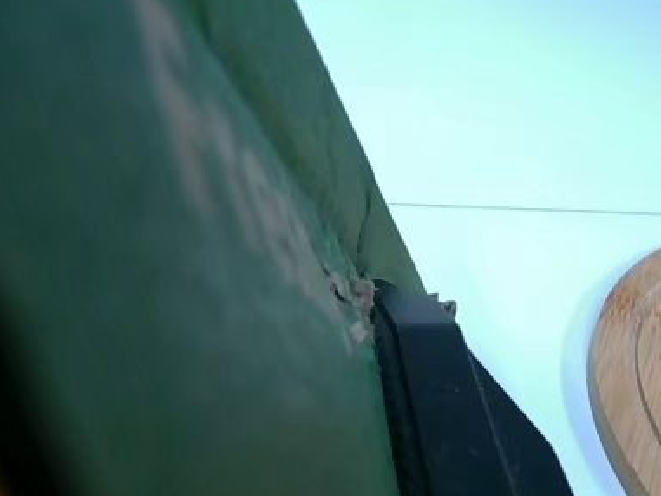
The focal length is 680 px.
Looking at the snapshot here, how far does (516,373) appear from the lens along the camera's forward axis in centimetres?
25.0

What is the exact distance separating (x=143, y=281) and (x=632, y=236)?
0.955 feet

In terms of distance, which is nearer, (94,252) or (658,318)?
(94,252)

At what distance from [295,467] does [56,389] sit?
24 mm

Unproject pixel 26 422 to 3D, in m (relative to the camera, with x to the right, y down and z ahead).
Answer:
(-0.029, 0.016, 0.063)

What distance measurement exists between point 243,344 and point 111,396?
15 mm

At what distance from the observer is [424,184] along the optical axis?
0.348 m

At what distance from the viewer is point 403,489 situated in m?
0.068

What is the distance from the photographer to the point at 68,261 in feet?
0.206

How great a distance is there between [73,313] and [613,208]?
31.2 centimetres

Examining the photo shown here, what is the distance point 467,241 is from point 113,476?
0.264 metres

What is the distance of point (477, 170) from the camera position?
35.8cm

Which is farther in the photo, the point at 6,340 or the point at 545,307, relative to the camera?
the point at 545,307

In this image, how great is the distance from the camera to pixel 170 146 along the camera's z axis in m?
0.072

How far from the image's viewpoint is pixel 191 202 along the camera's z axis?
0.072 m

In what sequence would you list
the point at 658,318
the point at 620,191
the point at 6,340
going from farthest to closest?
the point at 620,191 > the point at 658,318 > the point at 6,340

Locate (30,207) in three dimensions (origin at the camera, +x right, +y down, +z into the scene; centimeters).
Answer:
(-2.8, -0.4, 6.2)

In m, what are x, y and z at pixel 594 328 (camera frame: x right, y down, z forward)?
(0.098, 0.030, 0.258)

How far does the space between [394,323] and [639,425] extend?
0.177 m

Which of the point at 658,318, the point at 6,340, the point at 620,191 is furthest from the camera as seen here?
the point at 620,191

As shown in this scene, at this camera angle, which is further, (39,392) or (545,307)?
(545,307)

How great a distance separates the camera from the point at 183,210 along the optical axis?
71 millimetres

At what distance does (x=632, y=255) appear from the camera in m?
0.302
